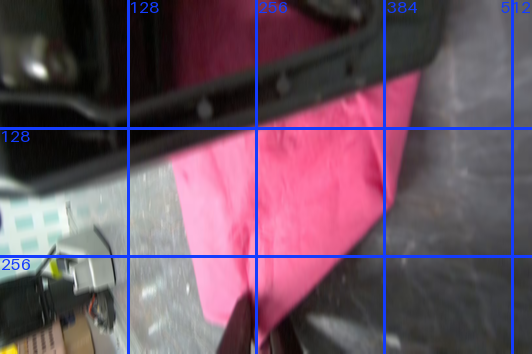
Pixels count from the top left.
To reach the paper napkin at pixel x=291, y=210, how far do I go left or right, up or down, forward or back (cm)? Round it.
1 to the right; 5 up; 1 forward
